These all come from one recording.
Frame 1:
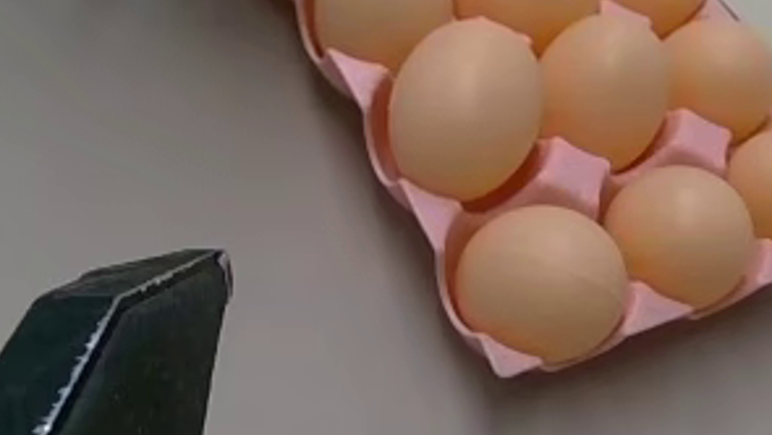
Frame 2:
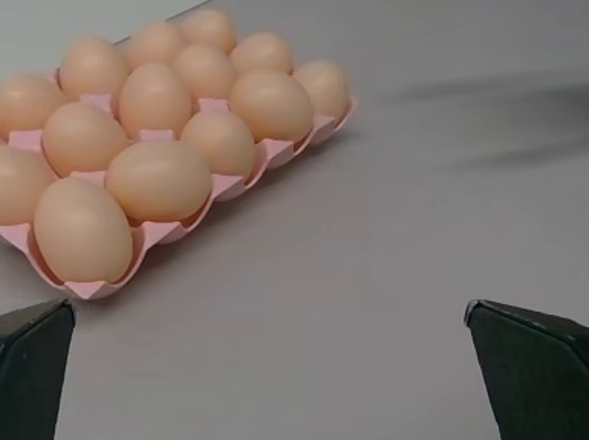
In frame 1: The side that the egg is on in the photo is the right.
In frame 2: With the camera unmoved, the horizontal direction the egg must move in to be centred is right.
